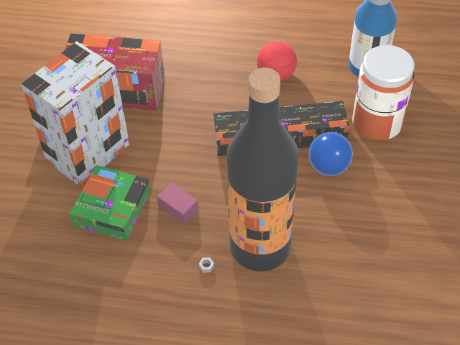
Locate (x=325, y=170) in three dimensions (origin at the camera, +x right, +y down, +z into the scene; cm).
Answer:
(12.3, -0.2, 105.6)

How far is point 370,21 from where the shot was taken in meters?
1.105

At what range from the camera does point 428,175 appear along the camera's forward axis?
1.085 metres

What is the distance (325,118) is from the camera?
3.591 ft

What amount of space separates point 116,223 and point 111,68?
0.620 feet

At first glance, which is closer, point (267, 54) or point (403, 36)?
point (267, 54)

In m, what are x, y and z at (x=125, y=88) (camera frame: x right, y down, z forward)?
(-0.142, -0.115, 1.126)

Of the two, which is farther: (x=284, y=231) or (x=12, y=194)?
(x=12, y=194)

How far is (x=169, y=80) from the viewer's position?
1192 millimetres

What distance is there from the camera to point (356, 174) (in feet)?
3.567

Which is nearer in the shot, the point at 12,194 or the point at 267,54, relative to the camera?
the point at 12,194

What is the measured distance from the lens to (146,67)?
3.626 feet

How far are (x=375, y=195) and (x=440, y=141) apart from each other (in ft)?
0.427

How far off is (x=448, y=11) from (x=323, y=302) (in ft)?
1.780

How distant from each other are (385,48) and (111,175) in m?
0.386

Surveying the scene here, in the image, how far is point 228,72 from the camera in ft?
3.934

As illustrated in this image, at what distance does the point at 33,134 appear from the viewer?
1137mm
